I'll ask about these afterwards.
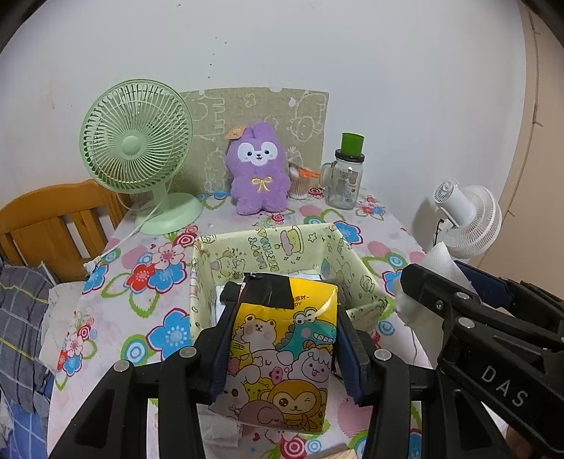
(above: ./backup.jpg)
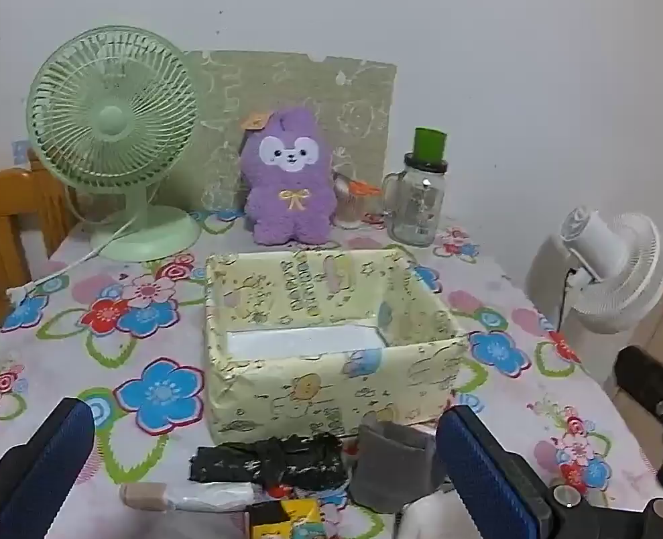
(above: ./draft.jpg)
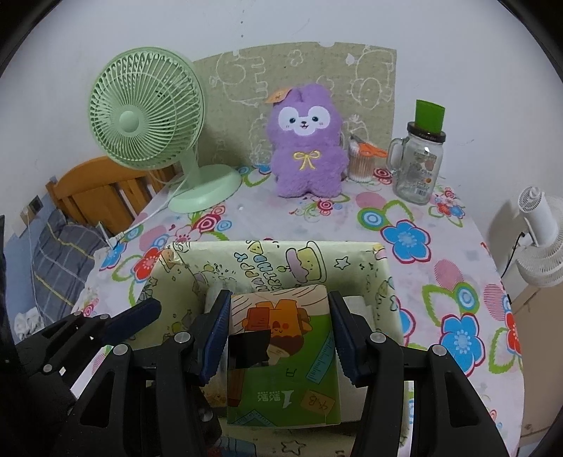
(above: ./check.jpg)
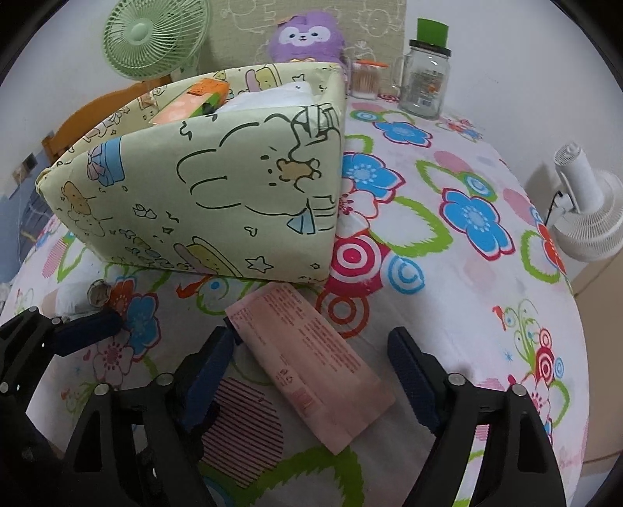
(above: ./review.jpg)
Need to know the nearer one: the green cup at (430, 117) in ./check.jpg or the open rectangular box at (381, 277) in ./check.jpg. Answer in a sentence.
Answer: Between the green cup at (430, 117) in ./check.jpg and the open rectangular box at (381, 277) in ./check.jpg, the lens is nearest to the open rectangular box.
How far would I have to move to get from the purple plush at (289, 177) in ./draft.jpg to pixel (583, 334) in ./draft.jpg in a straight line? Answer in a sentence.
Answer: The vector from the purple plush at (289, 177) in ./draft.jpg to pixel (583, 334) in ./draft.jpg has a length of 1112 millimeters.
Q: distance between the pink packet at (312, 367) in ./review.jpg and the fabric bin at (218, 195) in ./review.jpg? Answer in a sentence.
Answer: The straight-line distance between the pink packet at (312, 367) in ./review.jpg and the fabric bin at (218, 195) in ./review.jpg is 82 millimeters.
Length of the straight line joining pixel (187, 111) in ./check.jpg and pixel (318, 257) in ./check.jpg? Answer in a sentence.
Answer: Between pixel (187, 111) in ./check.jpg and pixel (318, 257) in ./check.jpg, the distance is 262 millimeters.
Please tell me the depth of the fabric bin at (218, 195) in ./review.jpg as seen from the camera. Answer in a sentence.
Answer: The depth of the fabric bin at (218, 195) in ./review.jpg is 82 millimeters.
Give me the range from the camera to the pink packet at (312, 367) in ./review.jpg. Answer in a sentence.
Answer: The photo places the pink packet at (312, 367) in ./review.jpg at a depth of 102 millimeters.
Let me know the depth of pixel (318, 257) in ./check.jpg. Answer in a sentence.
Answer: Relative to the camera, pixel (318, 257) in ./check.jpg sits at a depth of 175 millimeters.
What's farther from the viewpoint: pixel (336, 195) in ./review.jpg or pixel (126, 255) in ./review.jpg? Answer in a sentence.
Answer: Between pixel (336, 195) in ./review.jpg and pixel (126, 255) in ./review.jpg, the object deeper in the scene is pixel (126, 255) in ./review.jpg.
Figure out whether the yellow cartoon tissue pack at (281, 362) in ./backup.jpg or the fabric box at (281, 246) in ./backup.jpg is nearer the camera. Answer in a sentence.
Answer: Of the fabric box at (281, 246) in ./backup.jpg and the yellow cartoon tissue pack at (281, 362) in ./backup.jpg, the one in front from the camera's view is the yellow cartoon tissue pack.
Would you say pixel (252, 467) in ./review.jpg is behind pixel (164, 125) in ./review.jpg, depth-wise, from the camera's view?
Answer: Yes.
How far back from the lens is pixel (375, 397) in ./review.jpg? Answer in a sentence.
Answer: In camera coordinates, pixel (375, 397) in ./review.jpg has a depth of 94 millimeters.
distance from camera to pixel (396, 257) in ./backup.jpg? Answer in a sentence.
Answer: Pixel (396, 257) in ./backup.jpg appears at a camera distance of 423 millimeters.
